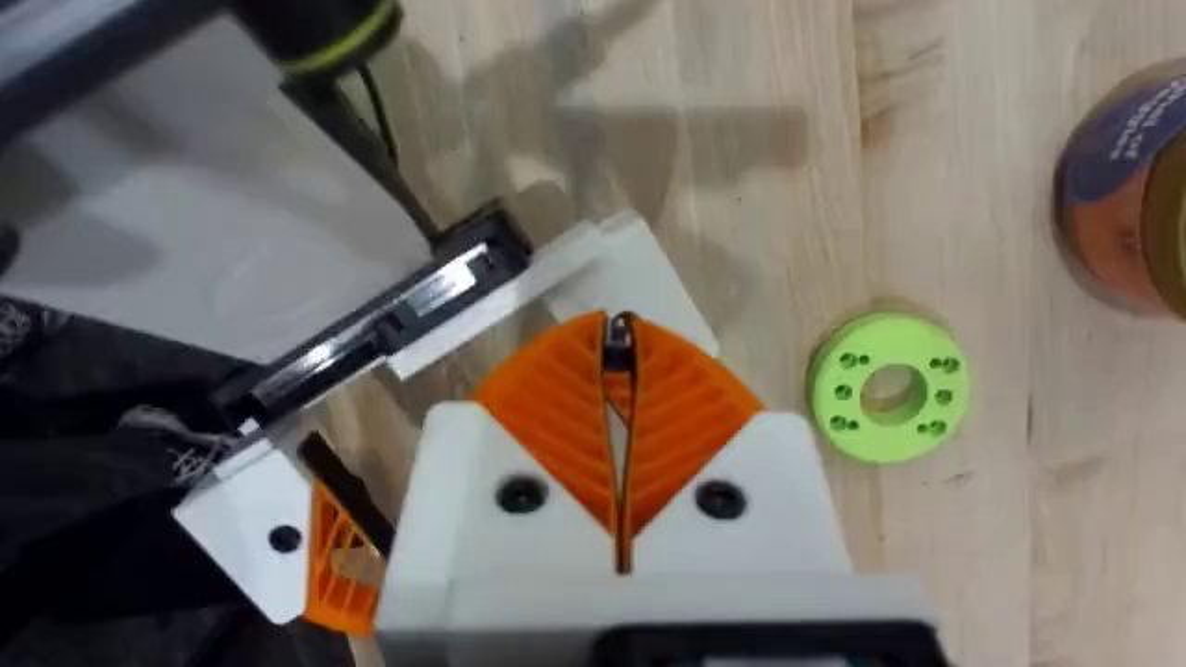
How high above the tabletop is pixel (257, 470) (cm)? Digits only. 18
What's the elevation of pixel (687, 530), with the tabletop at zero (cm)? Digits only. 28
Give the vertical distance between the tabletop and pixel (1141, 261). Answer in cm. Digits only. 7
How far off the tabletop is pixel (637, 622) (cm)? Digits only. 30
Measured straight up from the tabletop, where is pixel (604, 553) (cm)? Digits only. 29
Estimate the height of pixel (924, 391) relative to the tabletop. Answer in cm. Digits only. 2
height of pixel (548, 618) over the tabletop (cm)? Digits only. 30
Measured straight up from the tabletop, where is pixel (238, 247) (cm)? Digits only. 23
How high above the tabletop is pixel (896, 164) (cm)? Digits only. 0
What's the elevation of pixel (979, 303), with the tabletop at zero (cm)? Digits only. 0
